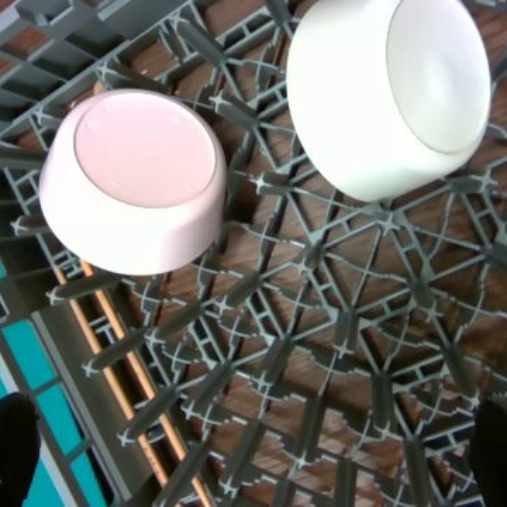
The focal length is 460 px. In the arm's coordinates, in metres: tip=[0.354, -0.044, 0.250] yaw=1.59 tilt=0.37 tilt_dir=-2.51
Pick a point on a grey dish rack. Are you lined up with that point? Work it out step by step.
Grey dish rack: pixel (390, 321)
Where the gripper would land: (331, 258)
Offset right in the image ≈ 0.044 m
Offset up in the image ≈ -0.046 m
Image right, in the arm's axes = (cos(yaw), sin(yaw)) = (cos(1.59), sin(1.59)) = (-0.019, 1.000)
Image up, in the arm's axes = (-sin(yaw), cos(yaw)) = (-1.000, -0.019)
Move = offset right × image right + offset up × image up = 0.044 × (-0.019, 1.000) + (-0.046) × (-1.000, -0.019) = (0.045, 0.045) m
Goal = tip + move = (0.354, -0.044) + (0.045, 0.045) = (0.399, 0.001) m
Length of the move = √(0.045² + 0.045²) = 0.064 m
Lined up (within 0.02 m)? 0.064 ≥ 0.02, so no
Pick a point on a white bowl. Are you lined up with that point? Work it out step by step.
White bowl: pixel (387, 65)
Where the gripper would land: (331, 258)
Offset right in the image ≈ 0.031 m
Offset up in the image ≈ 0.103 m
Image right, in the arm's axes = (cos(yaw), sin(yaw)) = (cos(1.59), sin(1.59)) = (-0.019, 1.000)
Image up, in the arm's axes = (-sin(yaw), cos(yaw)) = (-1.000, -0.019)
Move = offset right × image right + offset up × image up = 0.031 × (-0.019, 1.000) + 0.103 × (-1.000, -0.019) = (-0.104, 0.029) m
Goal = tip + move = (0.354, -0.044) + (-0.104, 0.029) = (0.250, -0.015) m
Length of the move = √((-0.104)² + 0.029²) = 0.108 m
Lined up (within 0.02 m)? 0.108 ≥ 0.02, so no
